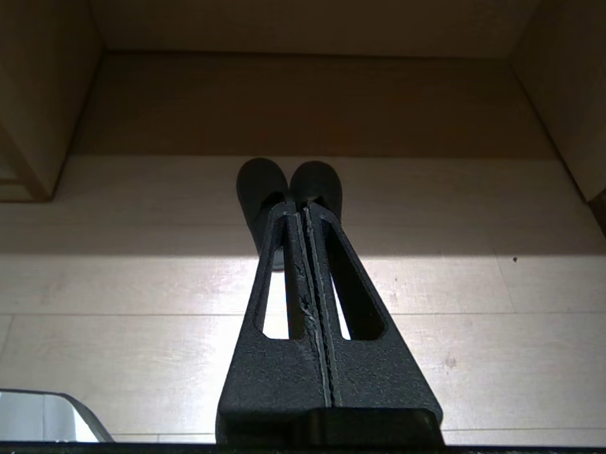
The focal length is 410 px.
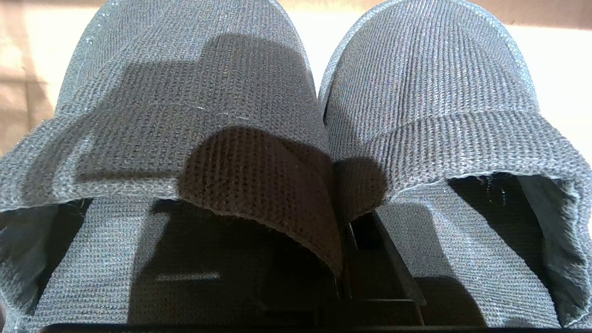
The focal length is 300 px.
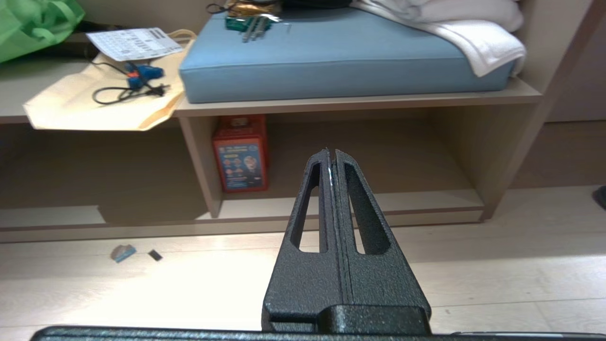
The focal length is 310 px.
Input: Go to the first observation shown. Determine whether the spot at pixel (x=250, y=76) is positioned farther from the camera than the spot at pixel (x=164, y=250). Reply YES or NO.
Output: YES
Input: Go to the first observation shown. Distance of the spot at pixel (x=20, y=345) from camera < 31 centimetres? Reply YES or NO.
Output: NO
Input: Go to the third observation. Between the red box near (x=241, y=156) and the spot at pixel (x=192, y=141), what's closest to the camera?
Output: the spot at pixel (x=192, y=141)
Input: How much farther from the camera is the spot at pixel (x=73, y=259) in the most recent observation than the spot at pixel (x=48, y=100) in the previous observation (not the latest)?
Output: 38.5 centimetres
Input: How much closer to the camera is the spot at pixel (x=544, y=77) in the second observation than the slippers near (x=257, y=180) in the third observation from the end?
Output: 37.1 centimetres
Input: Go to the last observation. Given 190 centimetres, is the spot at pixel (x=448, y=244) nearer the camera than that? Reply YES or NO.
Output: YES
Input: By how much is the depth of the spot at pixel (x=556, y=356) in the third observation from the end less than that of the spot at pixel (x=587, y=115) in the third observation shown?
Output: 55.5 centimetres
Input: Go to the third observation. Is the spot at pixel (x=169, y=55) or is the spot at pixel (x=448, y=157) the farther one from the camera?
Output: the spot at pixel (x=448, y=157)
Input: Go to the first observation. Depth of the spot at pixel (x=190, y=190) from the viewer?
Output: approx. 86.4 centimetres
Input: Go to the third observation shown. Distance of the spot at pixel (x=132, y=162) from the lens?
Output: approx. 106.4 centimetres
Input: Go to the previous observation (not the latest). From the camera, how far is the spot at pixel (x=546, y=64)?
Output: approx. 47.9 centimetres
